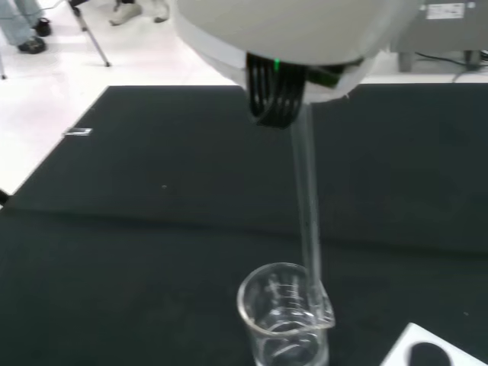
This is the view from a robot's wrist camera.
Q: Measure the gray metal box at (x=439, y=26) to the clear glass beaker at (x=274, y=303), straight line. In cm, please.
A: 193.3cm
